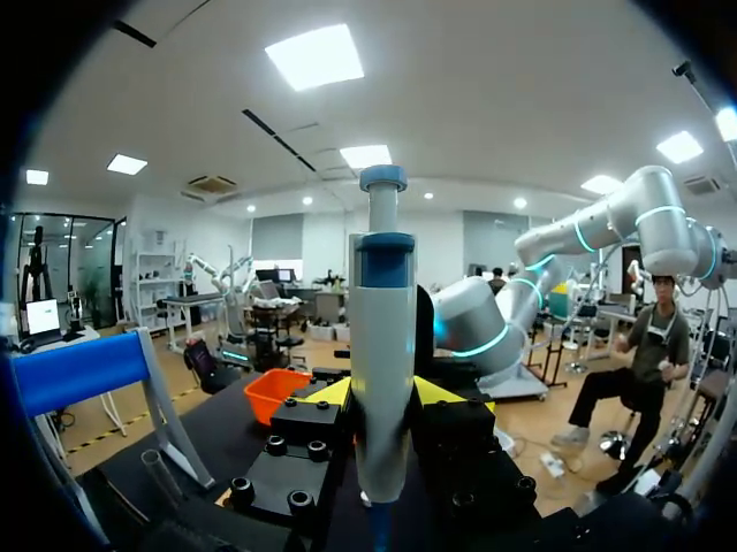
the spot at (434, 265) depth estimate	17.1 feet
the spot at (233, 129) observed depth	6.0 feet
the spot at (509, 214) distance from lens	16.3 feet
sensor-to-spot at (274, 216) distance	18.6 feet
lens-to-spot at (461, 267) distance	17.0 feet
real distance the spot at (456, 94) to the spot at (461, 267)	13.1 feet
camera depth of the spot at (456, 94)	5.0 feet
